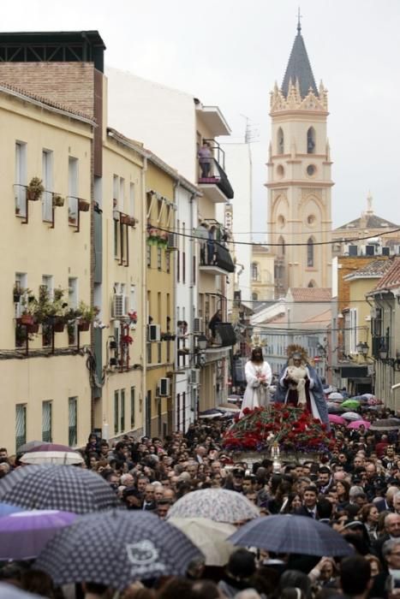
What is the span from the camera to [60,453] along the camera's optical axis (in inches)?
856

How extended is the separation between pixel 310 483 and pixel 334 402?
4093 cm

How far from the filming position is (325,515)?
1504 centimetres

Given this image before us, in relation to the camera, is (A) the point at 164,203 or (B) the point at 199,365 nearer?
(A) the point at 164,203

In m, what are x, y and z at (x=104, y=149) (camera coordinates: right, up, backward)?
(-2.16, 3.42, -37.19)

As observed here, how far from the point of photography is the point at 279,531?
11.5 metres

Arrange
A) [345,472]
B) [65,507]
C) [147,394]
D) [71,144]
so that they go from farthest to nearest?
[147,394] → [71,144] → [345,472] → [65,507]

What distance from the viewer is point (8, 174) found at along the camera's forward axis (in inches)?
1144

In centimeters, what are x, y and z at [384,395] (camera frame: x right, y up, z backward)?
(770, -403, -6844)

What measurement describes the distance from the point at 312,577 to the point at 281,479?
6.40 metres

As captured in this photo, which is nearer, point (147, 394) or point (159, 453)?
point (159, 453)

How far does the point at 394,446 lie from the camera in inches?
1177

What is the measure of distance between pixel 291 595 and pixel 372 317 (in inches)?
2531

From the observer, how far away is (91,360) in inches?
1396

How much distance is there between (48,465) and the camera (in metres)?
12.9

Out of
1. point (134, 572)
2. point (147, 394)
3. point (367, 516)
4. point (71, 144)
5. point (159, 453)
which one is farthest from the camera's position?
point (147, 394)

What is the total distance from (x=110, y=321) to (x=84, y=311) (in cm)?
576

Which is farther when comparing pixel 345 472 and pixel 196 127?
pixel 196 127

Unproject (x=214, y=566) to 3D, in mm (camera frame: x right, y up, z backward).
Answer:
(100, -1831, -11234)

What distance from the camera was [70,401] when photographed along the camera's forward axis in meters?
33.9

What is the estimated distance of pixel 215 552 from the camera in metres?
11.3

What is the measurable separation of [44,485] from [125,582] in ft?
11.6

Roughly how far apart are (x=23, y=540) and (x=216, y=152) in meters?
61.7
